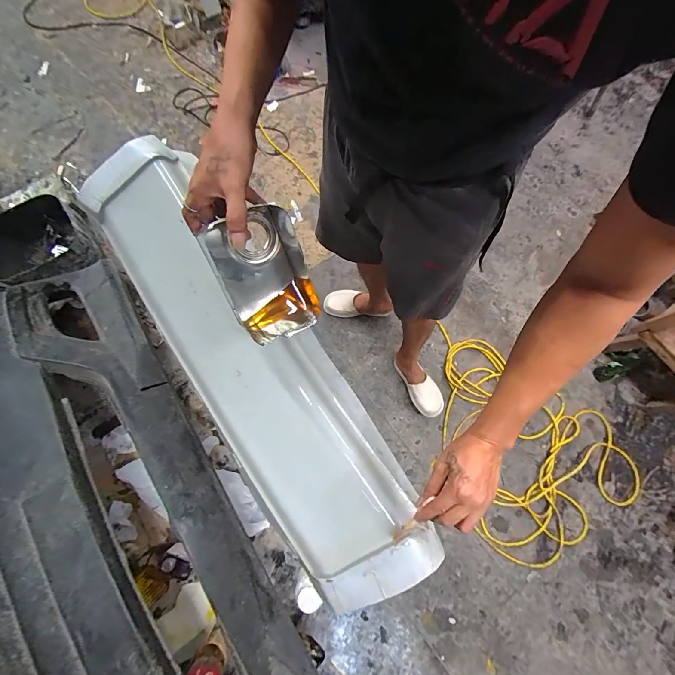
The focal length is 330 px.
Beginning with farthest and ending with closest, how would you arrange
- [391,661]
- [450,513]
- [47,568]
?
[391,661] → [47,568] → [450,513]

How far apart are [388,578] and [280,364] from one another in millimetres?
408

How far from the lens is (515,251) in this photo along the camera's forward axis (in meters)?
1.406

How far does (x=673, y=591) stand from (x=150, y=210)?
197.3cm

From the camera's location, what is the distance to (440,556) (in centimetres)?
53.9

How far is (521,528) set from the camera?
118.2 centimetres

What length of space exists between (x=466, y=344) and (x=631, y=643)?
3.655 ft

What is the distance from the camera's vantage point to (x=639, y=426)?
127.1cm

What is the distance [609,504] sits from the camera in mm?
1198

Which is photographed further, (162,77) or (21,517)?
(162,77)

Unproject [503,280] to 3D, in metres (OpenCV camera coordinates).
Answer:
(0.680, -0.232, 1.373)

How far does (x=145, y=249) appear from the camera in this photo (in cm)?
72.8

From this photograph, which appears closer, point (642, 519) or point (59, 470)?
point (59, 470)

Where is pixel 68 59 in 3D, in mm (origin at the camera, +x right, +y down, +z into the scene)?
(-1264, -1302, 1569)

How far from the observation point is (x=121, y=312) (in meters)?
1.051

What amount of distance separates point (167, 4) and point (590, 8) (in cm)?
226.5

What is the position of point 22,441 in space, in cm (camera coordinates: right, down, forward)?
(-77.4, 25.5, 82.2)

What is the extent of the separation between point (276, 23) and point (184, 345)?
526 mm

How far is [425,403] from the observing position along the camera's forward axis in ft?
3.878

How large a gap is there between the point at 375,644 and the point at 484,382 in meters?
0.971

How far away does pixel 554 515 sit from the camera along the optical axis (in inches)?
46.70

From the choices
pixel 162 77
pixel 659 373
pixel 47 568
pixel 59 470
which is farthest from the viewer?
pixel 162 77

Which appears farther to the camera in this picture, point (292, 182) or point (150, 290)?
point (292, 182)
